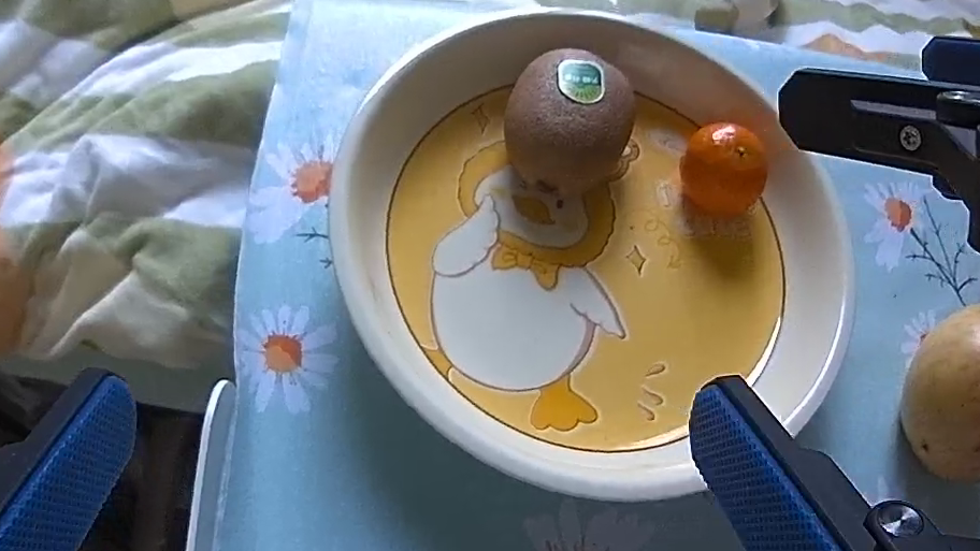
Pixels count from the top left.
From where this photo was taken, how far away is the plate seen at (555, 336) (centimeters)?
22.6
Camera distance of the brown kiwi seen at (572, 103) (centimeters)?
23.8
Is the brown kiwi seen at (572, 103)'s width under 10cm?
Yes.
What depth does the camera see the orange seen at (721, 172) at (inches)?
9.3
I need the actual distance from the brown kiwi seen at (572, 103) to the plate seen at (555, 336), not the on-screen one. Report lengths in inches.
3.3
